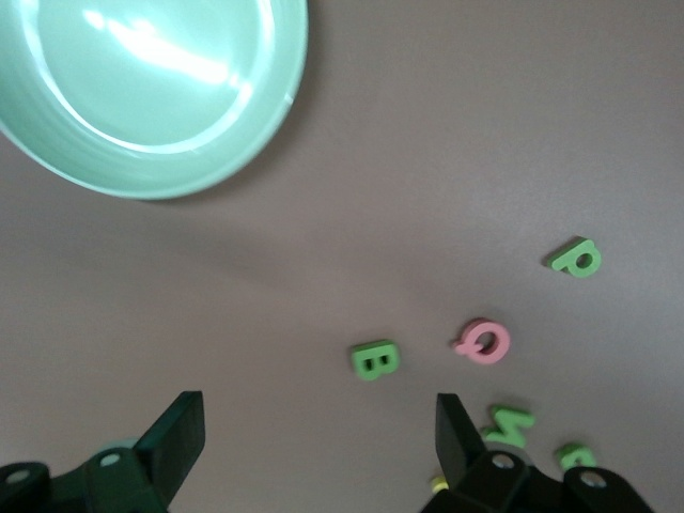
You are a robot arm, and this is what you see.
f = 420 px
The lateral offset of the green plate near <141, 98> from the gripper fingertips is 0.12 meters left.
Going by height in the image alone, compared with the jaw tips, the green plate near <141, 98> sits higher.
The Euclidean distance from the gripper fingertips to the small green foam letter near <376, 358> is 0.14 meters.
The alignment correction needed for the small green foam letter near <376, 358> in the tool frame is 0.03 meters right and 0.02 meters down.
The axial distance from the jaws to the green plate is 0.11 meters.
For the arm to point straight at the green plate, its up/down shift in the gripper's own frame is 0.16 meters up.
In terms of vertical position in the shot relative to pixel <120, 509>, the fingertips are further up.
